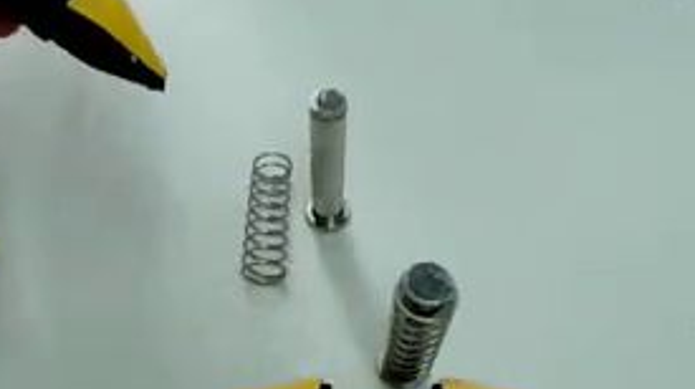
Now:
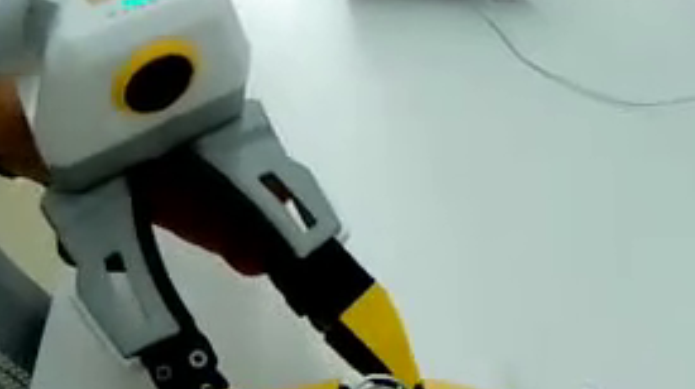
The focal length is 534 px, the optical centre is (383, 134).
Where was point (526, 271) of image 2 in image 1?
[318, 39]
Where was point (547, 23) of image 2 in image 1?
out of view
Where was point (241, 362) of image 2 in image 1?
[15, 168]
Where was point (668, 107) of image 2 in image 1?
out of view
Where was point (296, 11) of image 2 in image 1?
out of view
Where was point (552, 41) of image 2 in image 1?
out of view
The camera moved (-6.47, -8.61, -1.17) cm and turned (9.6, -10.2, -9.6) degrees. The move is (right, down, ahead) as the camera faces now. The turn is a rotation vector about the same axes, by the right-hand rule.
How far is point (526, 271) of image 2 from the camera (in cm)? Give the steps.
Match in image 1: (318, 39)
Lens distortion: too large to triangulate
Estimated depth ≈ 30.4 cm
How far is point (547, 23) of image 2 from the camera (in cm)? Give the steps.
Match in image 1: out of view, so can't triangulate
Estimated depth ≈ 61.0 cm
